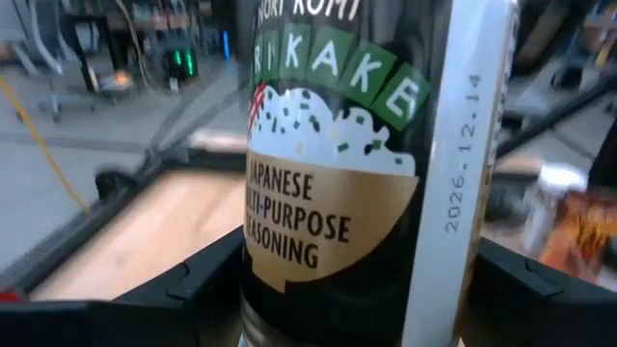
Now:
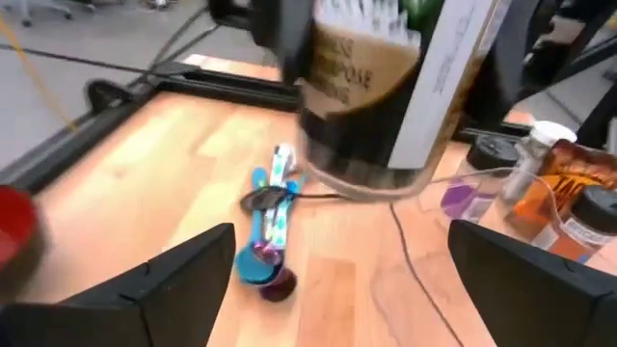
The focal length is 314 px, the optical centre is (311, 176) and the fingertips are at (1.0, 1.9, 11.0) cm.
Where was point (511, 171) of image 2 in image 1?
[524, 225]
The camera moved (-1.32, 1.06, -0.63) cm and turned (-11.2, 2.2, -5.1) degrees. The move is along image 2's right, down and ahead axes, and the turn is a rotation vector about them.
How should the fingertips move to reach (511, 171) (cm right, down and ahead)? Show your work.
In image 1: (524, 225)
Lens distortion: small
Corrected for the turn = (524, 225) rotated by (11.2, -2.2, 5.1) degrees = (501, 180)
Parallax in x = 501 - 511 = -10 px
Pixels from centre = 501 - 311 = 190 px
Depth = (focal length × move right - pixels from centre × move ahead) / parallax = (314 × (-1.32) - 190 × (-0.63)) / (-10) = (-414.48 - (-119.7)) / (-10) = -294.78 / (-10) = 29.5 cm
Right of the camera ≈ 19.1 cm
Down from the camera ≈ -0.5 cm
From the fingertips = (right, down, depth) - fingertips = (19.1, -0.5, 29.5) - (1.0, 1.9, 11.0) = (18.1, -2.4, 18.5) cm
Would closing now pinch that exact spot? no
